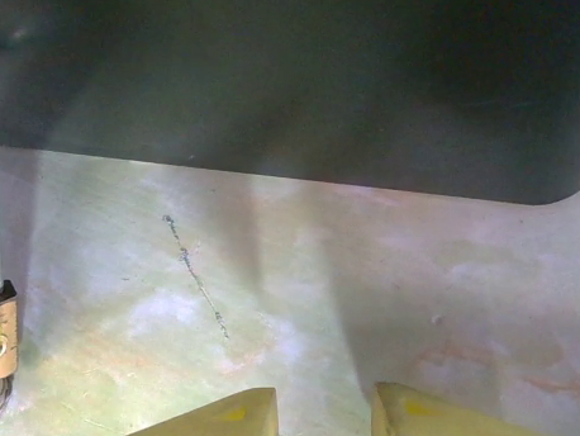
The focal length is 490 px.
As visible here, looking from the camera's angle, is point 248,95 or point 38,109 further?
point 38,109

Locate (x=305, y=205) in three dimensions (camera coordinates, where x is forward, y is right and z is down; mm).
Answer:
(118, 4, -3)

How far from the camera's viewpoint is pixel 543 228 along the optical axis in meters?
0.095

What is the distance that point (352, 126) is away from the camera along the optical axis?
0.084 meters

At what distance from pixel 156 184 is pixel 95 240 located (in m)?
0.024

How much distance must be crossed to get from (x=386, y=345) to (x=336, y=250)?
0.024m

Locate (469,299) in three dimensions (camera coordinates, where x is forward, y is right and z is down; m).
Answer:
(0.097, 0.036, 0.016)

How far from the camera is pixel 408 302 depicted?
0.333ft

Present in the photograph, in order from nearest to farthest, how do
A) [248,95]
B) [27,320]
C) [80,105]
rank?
[248,95]
[80,105]
[27,320]

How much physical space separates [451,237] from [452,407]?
37mm

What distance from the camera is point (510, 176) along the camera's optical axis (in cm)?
8.7

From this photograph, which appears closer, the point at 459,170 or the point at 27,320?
the point at 459,170

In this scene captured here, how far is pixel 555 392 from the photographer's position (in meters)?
0.086

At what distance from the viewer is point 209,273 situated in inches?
4.84

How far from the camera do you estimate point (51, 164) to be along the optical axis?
0.158 m

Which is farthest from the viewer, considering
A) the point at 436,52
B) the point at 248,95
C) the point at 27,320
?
the point at 27,320

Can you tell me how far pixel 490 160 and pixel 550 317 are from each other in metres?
0.033

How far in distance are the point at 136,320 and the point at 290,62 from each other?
3.35 inches

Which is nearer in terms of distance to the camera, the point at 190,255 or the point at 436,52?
the point at 436,52

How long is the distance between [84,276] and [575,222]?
0.122 metres

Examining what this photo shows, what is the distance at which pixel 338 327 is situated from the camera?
106 mm

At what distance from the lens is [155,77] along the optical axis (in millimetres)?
85

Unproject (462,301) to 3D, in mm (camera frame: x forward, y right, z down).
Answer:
(97, 35, 17)
